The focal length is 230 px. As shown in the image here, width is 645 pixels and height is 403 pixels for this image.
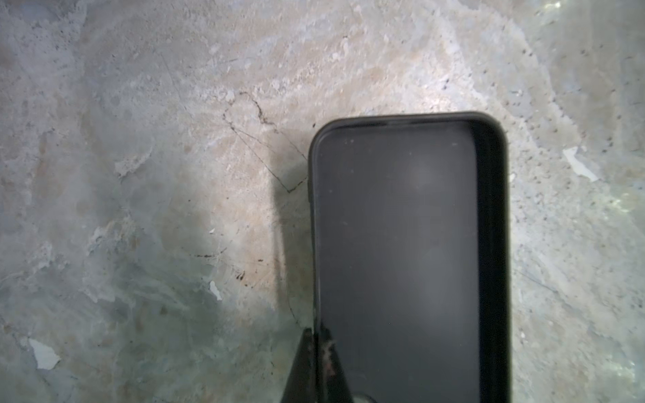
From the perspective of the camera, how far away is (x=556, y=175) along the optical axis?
0.124 meters

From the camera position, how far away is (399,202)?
95 millimetres

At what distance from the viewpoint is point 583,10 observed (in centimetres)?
12.0

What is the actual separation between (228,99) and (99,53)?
0.073 m

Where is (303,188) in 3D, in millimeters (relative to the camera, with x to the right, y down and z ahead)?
(-10, -6, 124)

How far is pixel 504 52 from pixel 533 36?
16 millimetres

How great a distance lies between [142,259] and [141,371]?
6.3cm

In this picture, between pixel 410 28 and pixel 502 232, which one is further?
pixel 410 28

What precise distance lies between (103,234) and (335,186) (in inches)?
5.32

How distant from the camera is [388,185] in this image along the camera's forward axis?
3.73 inches

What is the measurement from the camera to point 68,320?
5.05 inches

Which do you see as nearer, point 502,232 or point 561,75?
point 502,232

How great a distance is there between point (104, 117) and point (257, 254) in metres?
0.109

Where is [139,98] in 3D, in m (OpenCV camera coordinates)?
(-0.099, -0.052, 0.123)

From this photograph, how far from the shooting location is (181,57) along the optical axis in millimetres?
122

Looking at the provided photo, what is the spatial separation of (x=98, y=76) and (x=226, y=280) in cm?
12.4

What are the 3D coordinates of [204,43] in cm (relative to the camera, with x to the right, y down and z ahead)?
(-6.2, -7.7, 12.1)

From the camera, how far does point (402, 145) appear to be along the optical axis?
0.308ft

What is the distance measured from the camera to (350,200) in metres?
0.095

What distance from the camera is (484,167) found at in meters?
0.096

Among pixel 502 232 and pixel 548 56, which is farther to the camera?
pixel 548 56
